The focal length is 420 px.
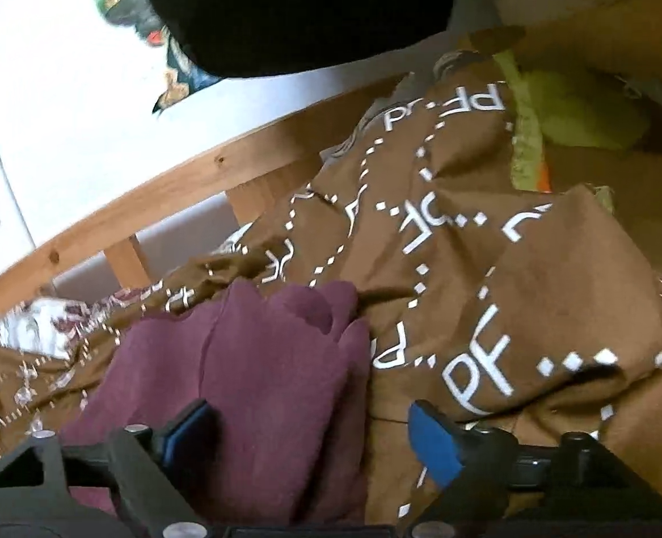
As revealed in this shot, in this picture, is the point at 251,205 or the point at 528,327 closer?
the point at 528,327

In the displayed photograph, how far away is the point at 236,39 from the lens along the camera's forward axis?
9.54 inches

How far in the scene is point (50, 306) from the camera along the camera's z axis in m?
0.525

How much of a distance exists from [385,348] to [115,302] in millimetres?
449

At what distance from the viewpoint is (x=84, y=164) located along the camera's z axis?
0.549m

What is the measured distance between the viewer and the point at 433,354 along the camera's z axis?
0.500 feet

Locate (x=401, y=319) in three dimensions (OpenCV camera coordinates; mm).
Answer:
(32, 23, 191)

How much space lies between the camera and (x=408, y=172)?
0.733 ft

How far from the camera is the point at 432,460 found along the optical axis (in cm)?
9.9

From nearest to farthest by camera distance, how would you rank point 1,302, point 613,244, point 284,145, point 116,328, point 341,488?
point 613,244 < point 341,488 < point 116,328 < point 284,145 < point 1,302

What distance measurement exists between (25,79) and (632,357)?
77.5 cm

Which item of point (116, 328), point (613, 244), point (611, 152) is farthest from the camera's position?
point (116, 328)

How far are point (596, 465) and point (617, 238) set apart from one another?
0.064m

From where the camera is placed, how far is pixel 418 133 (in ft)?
0.764

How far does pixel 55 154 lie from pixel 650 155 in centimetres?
70.6

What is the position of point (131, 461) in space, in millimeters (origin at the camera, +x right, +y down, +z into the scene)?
(-40, 38, 73)

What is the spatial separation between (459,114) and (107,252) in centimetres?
48.9

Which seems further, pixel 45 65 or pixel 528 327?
pixel 45 65

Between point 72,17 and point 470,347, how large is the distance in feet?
2.283

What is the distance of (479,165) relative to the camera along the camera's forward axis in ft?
0.618

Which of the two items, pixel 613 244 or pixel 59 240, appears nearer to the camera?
pixel 613 244

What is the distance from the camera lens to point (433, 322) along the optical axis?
17.7 cm

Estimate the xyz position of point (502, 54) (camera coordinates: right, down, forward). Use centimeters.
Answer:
(10.9, -13.8, 23.0)
